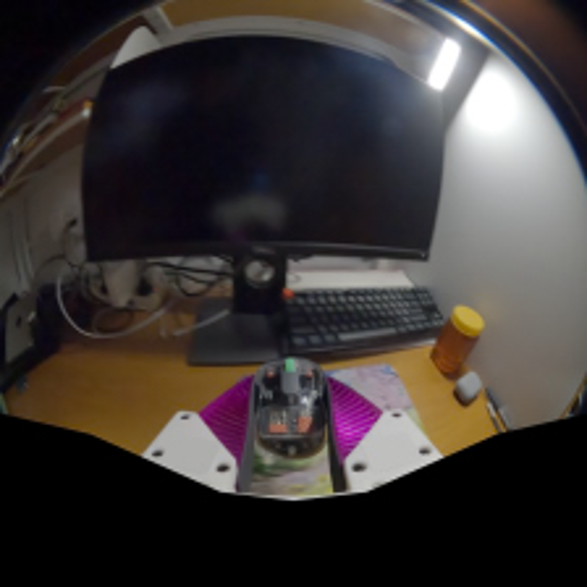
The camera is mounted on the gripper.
- The spot at pixel <315, 273> is how far from the camera? Answer in millimeters. Answer in JSON.
- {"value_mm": 533}
- The spot at pixel <433, 216> is how far from the camera? Answer in millimeters. Answer in JSON.
- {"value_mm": 311}
- The spot at pixel <163, 163> is how far from the camera? Answer in millimeters. Answer in JSON.
- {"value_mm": 204}
- The spot at pixel <184, 150> is how far from the camera? Answer in millimeters. Answer in JSON.
- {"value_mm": 204}
- The spot at pixel <252, 284> is how far from the camera? Answer in millimeters. Answer in JSON.
- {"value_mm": 421}
